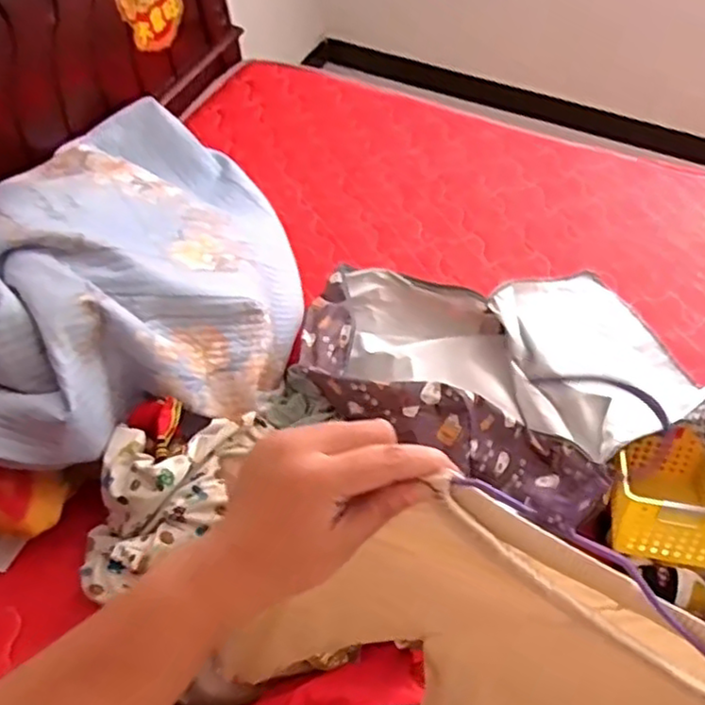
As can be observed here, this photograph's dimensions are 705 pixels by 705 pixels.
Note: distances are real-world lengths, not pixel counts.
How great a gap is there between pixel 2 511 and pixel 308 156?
1066 mm

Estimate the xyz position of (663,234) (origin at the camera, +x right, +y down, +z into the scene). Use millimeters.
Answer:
(715, -261, 1515)

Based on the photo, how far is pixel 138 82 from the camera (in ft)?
5.42

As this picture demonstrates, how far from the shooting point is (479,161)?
1713 mm

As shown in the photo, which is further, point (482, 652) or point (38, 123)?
point (38, 123)

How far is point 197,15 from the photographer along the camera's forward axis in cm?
177.6

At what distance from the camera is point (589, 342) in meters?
1.29

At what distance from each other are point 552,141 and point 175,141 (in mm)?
878

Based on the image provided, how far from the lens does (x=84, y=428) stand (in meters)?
1.07

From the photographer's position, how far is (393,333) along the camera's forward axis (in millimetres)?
1352

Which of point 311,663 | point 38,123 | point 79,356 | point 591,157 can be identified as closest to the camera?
point 311,663

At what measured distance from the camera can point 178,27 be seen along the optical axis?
173.6 centimetres

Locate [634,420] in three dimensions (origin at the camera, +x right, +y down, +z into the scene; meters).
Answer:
(0.484, 0.117, 1.082)

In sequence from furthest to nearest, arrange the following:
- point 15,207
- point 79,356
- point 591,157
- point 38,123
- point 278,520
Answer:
point 591,157 → point 38,123 → point 15,207 → point 79,356 → point 278,520

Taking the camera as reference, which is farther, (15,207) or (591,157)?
(591,157)

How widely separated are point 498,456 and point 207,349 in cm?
54.4

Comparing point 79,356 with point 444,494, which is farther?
point 79,356

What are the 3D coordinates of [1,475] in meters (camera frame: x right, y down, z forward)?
(-0.540, 0.202, 1.093)

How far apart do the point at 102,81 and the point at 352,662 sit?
1.30 m

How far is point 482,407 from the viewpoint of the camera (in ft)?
3.57

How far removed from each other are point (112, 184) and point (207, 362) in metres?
0.36

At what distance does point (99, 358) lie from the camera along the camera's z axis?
3.609 feet

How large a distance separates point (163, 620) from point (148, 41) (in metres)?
1.57
